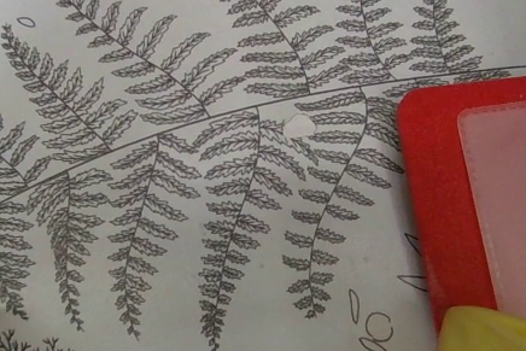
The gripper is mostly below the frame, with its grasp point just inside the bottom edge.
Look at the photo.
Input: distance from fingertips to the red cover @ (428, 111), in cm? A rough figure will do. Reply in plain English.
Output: Straight-line range from the fingertips to the red cover @ (428, 111): 7 cm.
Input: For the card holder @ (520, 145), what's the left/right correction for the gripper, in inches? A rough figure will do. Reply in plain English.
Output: The arm's lateral step to align the jaws with the card holder @ (520, 145) is 3 in to the right.
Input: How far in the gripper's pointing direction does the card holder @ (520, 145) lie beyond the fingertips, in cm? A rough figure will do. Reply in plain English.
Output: Along the gripper's pointing direction, the card holder @ (520, 145) lies ahead of the fingertips by 3 cm.
